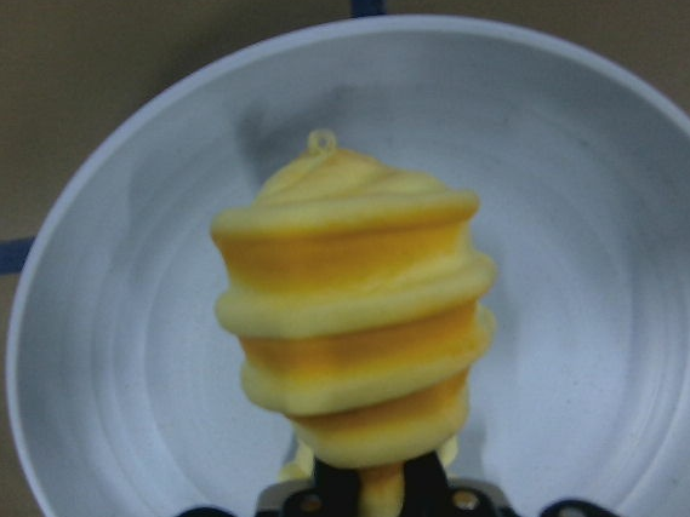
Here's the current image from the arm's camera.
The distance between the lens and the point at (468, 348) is 4.9 inches.
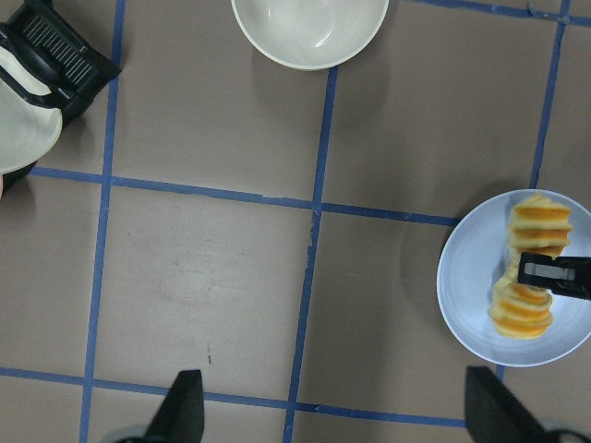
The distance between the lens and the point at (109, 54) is 18.6 inches.
